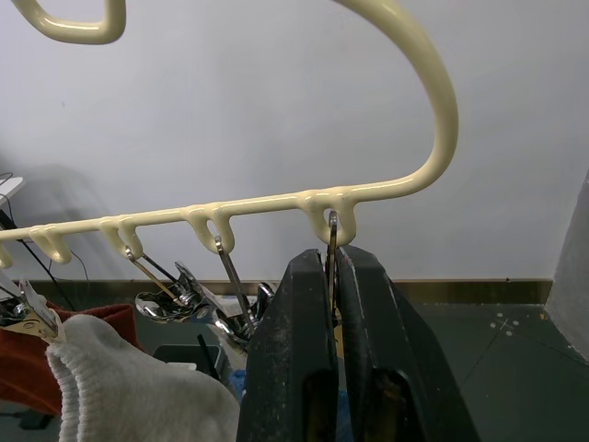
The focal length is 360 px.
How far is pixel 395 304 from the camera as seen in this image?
72 millimetres

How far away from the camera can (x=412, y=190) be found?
0.111 metres

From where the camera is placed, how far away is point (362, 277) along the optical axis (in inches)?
3.10

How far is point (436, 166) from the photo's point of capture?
0.106 m

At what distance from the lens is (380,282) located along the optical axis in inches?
3.04

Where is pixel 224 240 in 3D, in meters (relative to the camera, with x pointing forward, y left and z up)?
(0.153, 0.030, -0.010)

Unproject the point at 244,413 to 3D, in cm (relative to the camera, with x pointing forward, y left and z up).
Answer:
(5.9, 0.8, -3.3)

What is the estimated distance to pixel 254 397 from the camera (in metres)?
0.060

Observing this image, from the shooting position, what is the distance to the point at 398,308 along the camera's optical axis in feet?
0.232

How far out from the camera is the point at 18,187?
36.70 inches

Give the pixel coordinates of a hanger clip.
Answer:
(330, 242)
